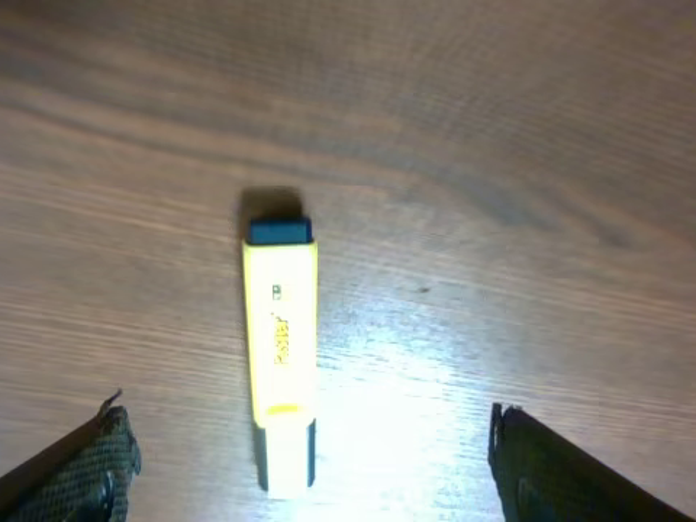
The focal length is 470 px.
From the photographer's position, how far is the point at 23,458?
0.590 feet

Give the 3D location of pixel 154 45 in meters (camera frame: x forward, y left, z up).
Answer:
(0.143, 0.061, 0.068)

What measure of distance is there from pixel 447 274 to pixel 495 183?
0.04 meters

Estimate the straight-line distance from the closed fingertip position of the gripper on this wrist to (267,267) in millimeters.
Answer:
75

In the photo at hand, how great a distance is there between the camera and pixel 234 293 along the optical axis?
0.17 meters

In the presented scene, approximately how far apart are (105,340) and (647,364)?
0.777ft

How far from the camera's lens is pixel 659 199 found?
198 mm

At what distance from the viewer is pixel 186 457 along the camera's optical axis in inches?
7.65

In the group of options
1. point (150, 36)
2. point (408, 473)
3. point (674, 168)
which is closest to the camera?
point (150, 36)

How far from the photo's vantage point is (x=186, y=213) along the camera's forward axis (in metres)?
0.16

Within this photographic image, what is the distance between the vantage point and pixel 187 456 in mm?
194

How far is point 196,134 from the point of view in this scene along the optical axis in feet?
0.51

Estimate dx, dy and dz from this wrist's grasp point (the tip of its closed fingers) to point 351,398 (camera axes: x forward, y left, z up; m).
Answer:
(0.106, -0.008, -0.024)

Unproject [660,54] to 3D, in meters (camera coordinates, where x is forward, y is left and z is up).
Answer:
(0.178, -0.114, 0.075)

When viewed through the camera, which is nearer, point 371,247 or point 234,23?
point 234,23

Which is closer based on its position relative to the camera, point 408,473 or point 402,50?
point 402,50

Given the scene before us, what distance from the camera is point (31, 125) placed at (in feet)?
0.47

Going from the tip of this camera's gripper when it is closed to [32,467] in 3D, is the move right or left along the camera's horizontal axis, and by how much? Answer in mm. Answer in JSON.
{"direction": "left", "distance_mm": 39}

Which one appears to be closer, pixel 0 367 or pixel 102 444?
pixel 102 444

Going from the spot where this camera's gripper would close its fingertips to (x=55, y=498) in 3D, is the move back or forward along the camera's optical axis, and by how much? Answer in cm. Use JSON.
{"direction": "back", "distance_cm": 3.0}

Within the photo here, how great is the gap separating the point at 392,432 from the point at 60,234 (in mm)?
156

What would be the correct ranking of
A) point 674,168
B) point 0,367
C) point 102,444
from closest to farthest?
point 102,444, point 0,367, point 674,168

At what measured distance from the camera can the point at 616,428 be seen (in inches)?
9.29

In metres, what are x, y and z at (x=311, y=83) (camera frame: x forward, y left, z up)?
(0.157, 0.013, 0.059)

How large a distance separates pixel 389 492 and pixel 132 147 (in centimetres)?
18.6

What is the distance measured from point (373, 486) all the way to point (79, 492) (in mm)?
171

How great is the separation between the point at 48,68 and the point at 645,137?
213 mm
